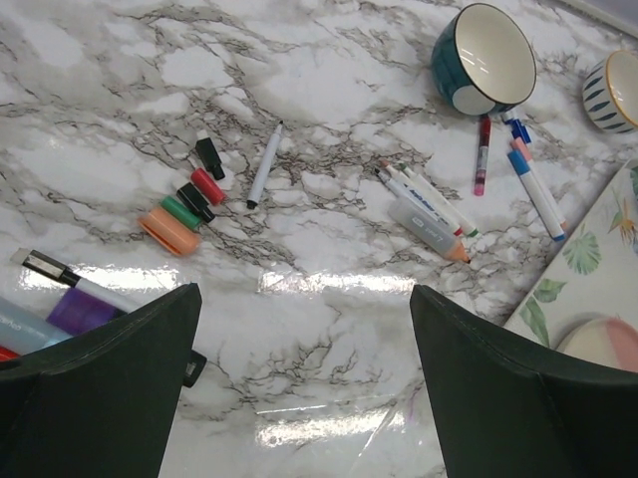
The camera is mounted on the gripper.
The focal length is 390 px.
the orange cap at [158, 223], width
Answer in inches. 0.8 in
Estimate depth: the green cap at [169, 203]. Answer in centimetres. 29.3 cm
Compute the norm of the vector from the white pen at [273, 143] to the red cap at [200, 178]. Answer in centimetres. 7.5 cm
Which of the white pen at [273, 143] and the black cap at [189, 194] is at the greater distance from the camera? The white pen
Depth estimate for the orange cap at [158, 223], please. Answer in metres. 0.279 m
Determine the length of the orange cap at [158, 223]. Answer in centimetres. 4.1 cm
